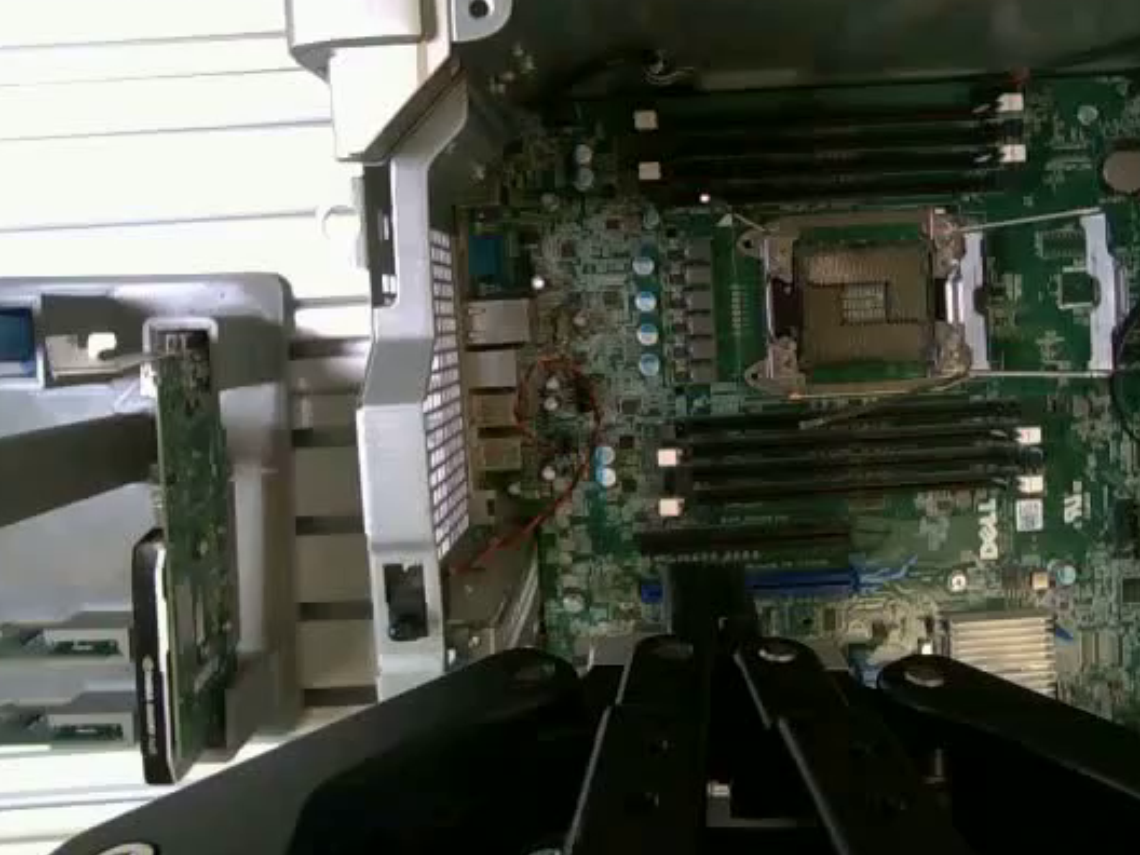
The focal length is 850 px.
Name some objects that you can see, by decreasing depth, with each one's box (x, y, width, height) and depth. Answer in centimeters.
- silver heat sink: [946, 611, 112, 84], 36.2 cm
- black RAM slot: [674, 397, 349, 43], 36.1 cm
- black RAM slot: [680, 443, 350, 41], 36.1 cm
- black RAM slot: [689, 466, 330, 39], 36.1 cm
- black RAM slot: [633, 522, 218, 33], 36.1 cm
- black RAM slot: [684, 419, 335, 41], 35.8 cm
- black RAM slot: [643, 168, 365, 37], 35.6 cm
- black RAM slot: [663, 147, 335, 39], 35.5 cm
- black RAM slot: [633, 119, 371, 41], 35.3 cm
- black RAM slot: [659, 89, 332, 47], 35.2 cm
- black cable: [525, 45, 168, 65], 31.8 cm
- green circuit board card: [134, 328, 104, 456], 31.3 cm

